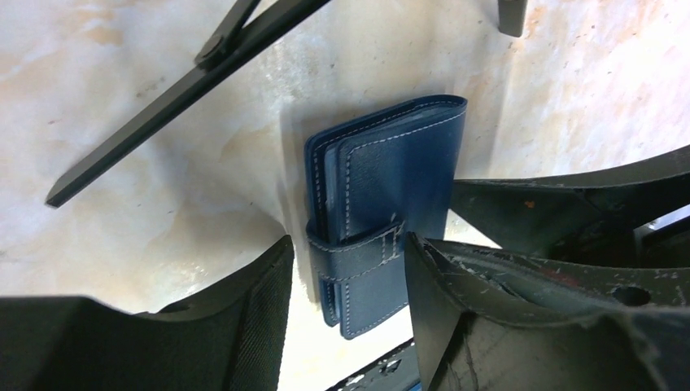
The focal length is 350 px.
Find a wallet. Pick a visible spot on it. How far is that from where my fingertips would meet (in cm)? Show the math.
Where the fingertips would meet: at (350, 241), depth ~ 14.9 cm
Wallet: at (382, 159), depth ~ 12.9 cm
Forward = object depth - fingertip depth = 12.9 - 14.9 = -2.0 cm
Right of the fingertips ~ 1.1 cm
Down from the fingertips ~ -3.3 cm
Distance = sqrt(forward**2 + right**2 + down**2) = sqrt((-2.0)**2 + 1.1**2 + (-3.3)**2) = 4.0 cm
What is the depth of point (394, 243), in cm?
15.0
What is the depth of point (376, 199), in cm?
13.6
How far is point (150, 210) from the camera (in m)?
0.114
